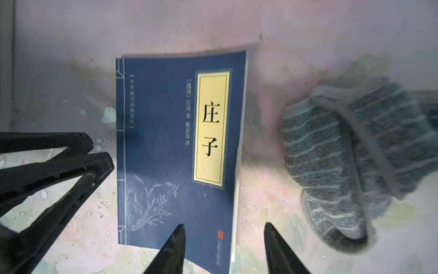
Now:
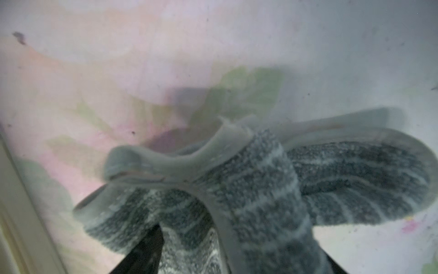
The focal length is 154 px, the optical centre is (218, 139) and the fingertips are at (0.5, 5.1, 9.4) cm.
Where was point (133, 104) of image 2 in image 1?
[310, 68]
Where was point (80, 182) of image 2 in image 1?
[270, 107]
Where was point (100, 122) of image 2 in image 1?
[291, 76]
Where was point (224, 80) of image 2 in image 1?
[360, 60]
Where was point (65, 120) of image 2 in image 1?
[275, 73]
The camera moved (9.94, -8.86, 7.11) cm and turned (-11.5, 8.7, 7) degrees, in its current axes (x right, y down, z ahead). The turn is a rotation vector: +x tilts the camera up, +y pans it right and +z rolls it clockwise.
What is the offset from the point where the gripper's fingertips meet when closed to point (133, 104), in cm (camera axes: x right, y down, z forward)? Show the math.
Same point in image 1: (310, 68)
Lens distortion: small
Without the rotation = (310, 68) rotated by (11.5, -8.7, -7) degrees = (279, 23)
Disparity in x = 279 - 133 = 146 px
Pixels from centre = 279 - 218 = 61 px
Depth = (focal length * move right - pixels from centre * move ahead) / disparity = (154 * 9.94 - 61 * 7.11) / 146 = (1530.76 - 433.71) / 146 = 1097.05 / 146 = 7.5 cm
Right of the camera = (x - centre x) * depth / focal length = (133 - 218) * 7.5 / 154 = -4.1 cm
Down from the camera = (y - centre y) * depth / focal length = (104 - 139) * 7.5 / 154 = -1.7 cm
Offset = (right, down, depth) - fingertips = (-4.1, -1.7, 7.5) - (0.5, 5.1, 9.4) = (-4.6, -6.8, -1.9) cm
Between the fingers? no
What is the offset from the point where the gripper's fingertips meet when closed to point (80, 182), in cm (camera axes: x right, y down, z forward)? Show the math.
Same point in image 1: (270, 107)
Lens distortion: small
Without the rotation = (270, 107) rotated by (11.5, -8.7, -7) degrees = (241, 70)
Disparity in x = 241 - 80 = 161 px
Pixels from centre = 241 - 218 = 23 px
Depth = (focal length * move right - pixels from centre * move ahead) / disparity = (154 * 9.94 - 23 * 7.11) / 161 = (1530.76 - 163.53) / 161 = 1367.23 / 161 = 8.5 cm
Right of the camera ≈ -7.6 cm
Down from the camera ≈ 2.2 cm
Offset = (right, down, depth) - fingertips = (-7.6, 2.2, 8.5) - (0.5, 5.1, 9.4) = (-8.1, -2.9, -0.9) cm
Between the fingers? no
